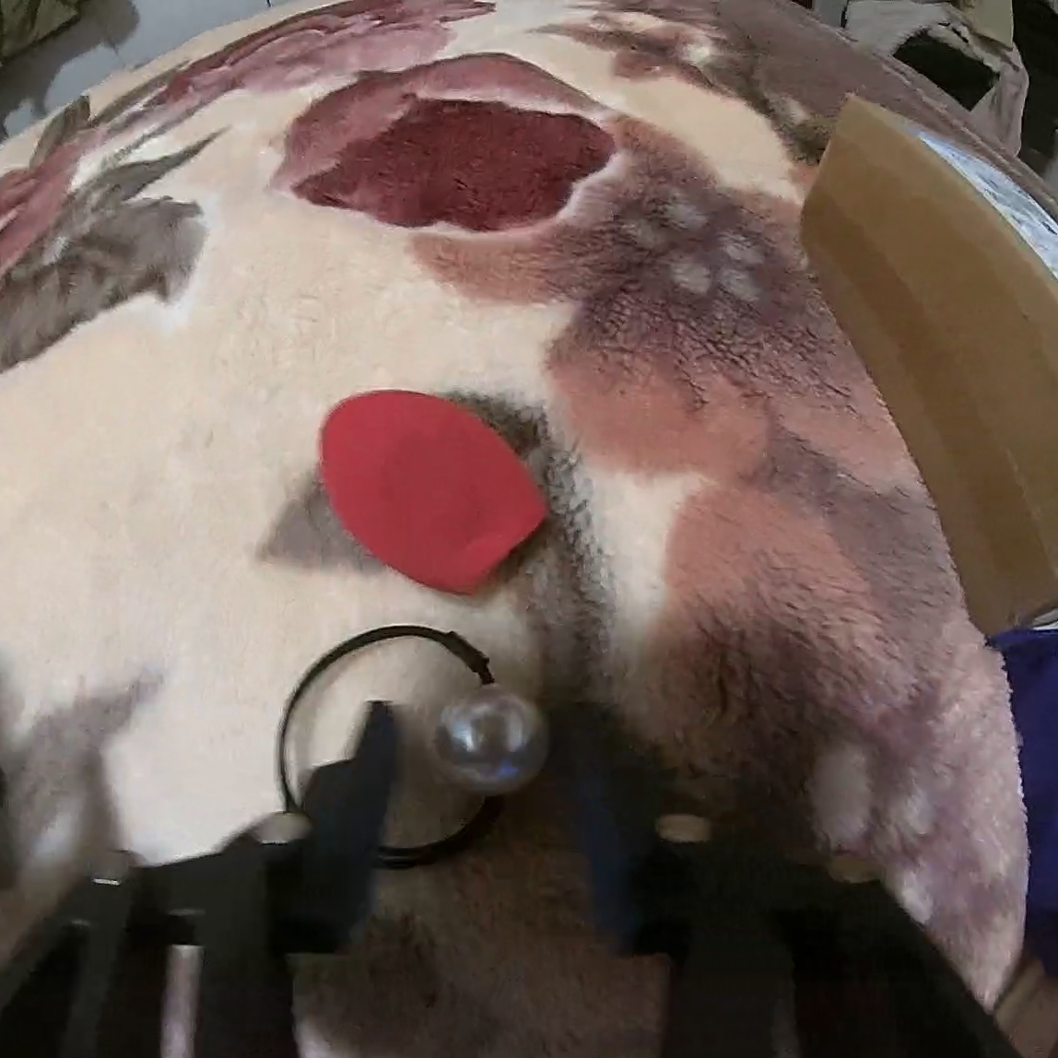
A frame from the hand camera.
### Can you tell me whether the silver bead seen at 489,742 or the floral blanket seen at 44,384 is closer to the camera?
the silver bead

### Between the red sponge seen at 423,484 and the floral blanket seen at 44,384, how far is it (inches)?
8.8 in

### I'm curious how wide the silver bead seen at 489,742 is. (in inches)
0.9 in

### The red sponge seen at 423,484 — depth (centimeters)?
11.3 cm

